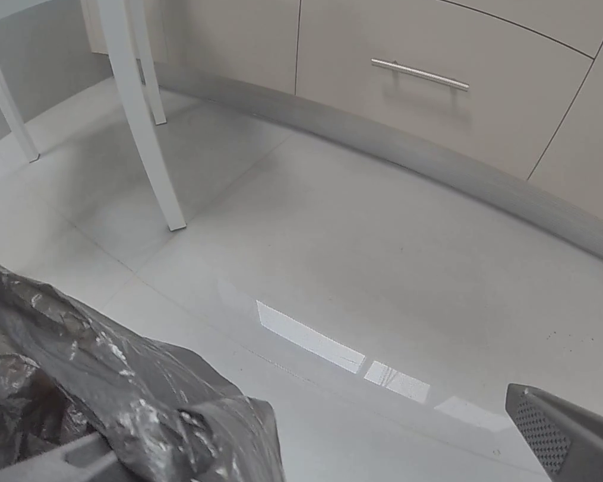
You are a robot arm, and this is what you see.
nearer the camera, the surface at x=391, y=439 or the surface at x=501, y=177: The surface at x=391, y=439
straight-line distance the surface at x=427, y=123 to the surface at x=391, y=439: 46 cm
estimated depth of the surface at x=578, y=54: 26 cm
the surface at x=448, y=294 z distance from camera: 41 cm
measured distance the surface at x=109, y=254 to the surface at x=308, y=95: 44 cm
